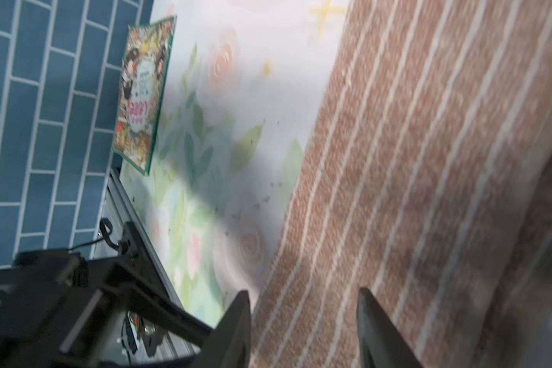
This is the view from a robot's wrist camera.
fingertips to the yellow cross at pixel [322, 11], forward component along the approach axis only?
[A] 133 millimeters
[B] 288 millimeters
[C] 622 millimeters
A

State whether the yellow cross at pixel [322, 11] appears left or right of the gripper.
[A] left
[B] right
B

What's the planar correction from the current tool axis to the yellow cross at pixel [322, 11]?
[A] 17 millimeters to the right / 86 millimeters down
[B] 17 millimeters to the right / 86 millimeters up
B

